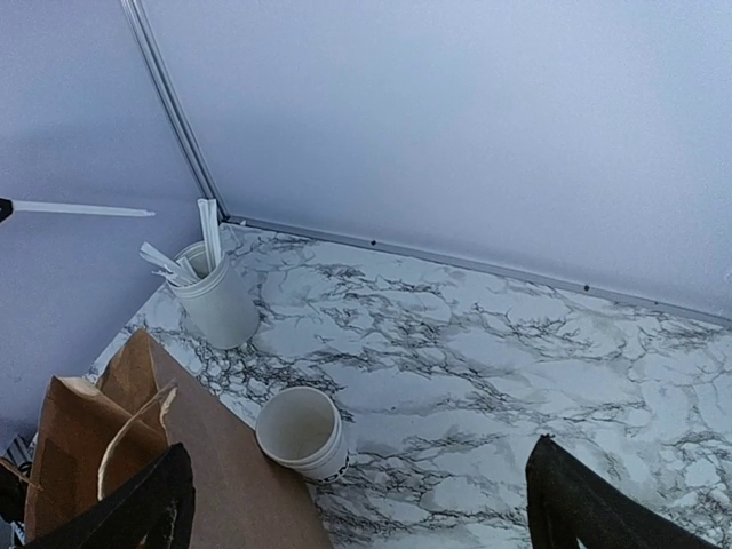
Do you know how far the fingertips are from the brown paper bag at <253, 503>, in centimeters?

22.6 cm

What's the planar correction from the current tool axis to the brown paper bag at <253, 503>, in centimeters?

8.0 cm left; 18.9 cm down

